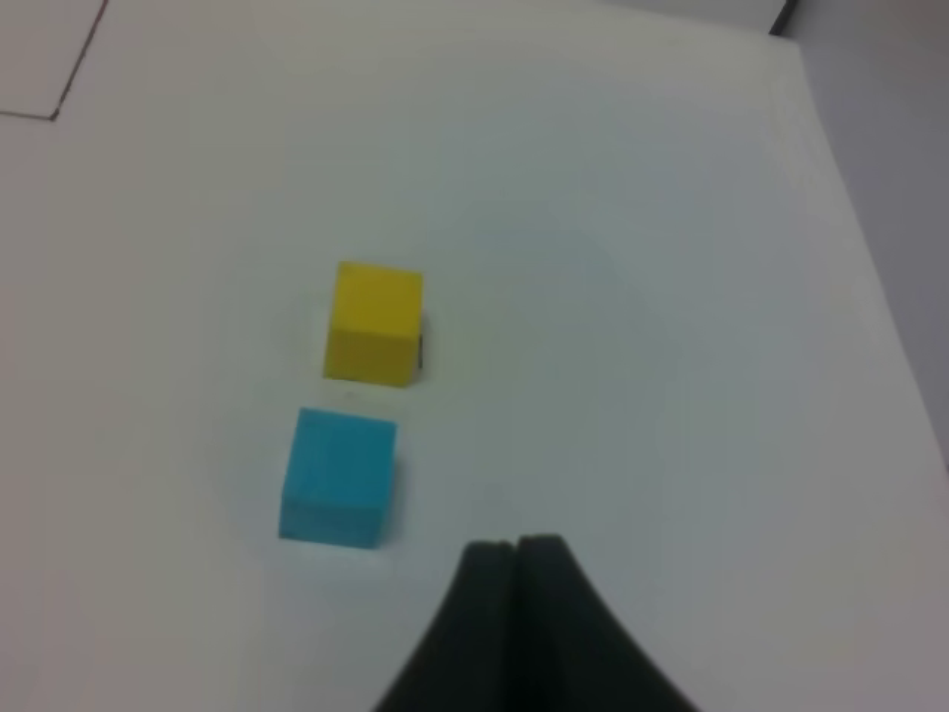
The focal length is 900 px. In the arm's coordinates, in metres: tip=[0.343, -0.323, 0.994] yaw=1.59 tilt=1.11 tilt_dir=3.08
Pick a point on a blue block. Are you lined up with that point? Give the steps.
Blue block: at (337, 485)
Where the gripper would land if lowered vertically: below the picture
Error right in the picture ≈ -0.017 m
Error up in the picture ≈ 0.134 m
Picture right, in the arm's axes = (cos(yaw), sin(yaw)) = (cos(1.59), sin(1.59)) = (-0.019, 1.000)
Picture up, in the arm's axes = (-sin(yaw), cos(yaw)) = (-1.000, -0.019)
Move = error right · picture right + error up · picture up = -0.017 · (-0.019, 1.000) + 0.134 · (-1.000, -0.019) = (-0.134, -0.020) m
Goal = tip + move = (0.343, -0.323) + (-0.134, -0.020) = (0.209, -0.343) m
Distance to move = √((-0.134)² + (-0.020)²) = 0.135 m
Lined up (within 0.02 m)? 0.135 ≥ 0.02, so no
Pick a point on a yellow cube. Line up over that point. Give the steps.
Yellow cube: at (377, 303)
Where the gripper would land if lowered vertically: below the picture
Error right in the picture ≈ -0.008 m
Error up in the picture ≈ 0.226 m
Picture right, in the arm's axes = (cos(yaw), sin(yaw)) = (cos(1.59), sin(1.59)) = (-0.019, 1.000)
Picture up, in the arm's axes = (-sin(yaw), cos(yaw)) = (-1.000, -0.019)
Move = error right · picture right + error up · picture up = -0.008 · (-0.019, 1.000) + 0.226 · (-1.000, -0.019) = (-0.226, -0.012) m
Goal = tip + move = (0.343, -0.323) + (-0.226, -0.012) = (0.117, -0.335) m
Distance to move = √((-0.226)² + (-0.012)²) = 0.226 m
Lined up before moving (within 0.02 m)? 0.226 ≥ 0.02, so no
